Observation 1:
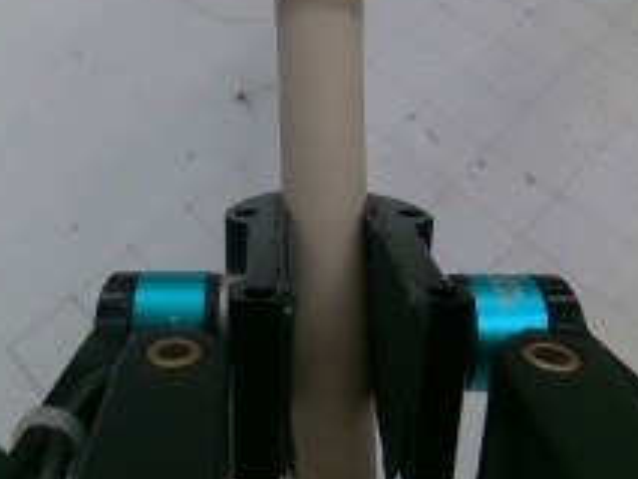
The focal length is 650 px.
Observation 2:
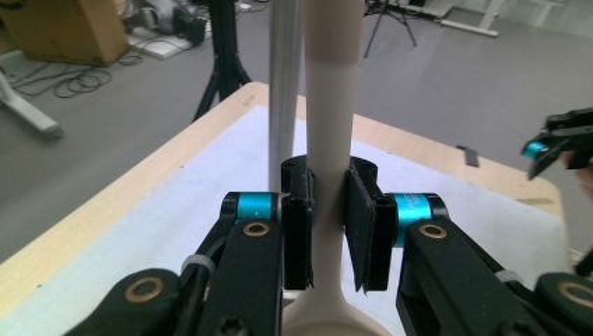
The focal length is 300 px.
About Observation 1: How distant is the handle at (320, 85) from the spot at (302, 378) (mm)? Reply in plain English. ~43 mm
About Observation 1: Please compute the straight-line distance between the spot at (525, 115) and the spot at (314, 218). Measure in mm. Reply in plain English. I'd say 131 mm.
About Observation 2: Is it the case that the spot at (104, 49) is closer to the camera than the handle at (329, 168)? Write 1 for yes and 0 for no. 0
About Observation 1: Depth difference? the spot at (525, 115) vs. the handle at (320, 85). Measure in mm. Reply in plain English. Roughly 111 mm farther from the camera.
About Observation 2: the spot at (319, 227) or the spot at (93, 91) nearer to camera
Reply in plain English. The spot at (319, 227) is closest.
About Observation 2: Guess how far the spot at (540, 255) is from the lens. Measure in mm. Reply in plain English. Maybe 378 mm.
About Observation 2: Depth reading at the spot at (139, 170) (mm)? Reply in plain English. About 438 mm.
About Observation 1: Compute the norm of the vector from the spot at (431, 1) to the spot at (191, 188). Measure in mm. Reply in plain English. It's about 113 mm.
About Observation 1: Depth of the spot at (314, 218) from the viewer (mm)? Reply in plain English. Close to 98 mm.
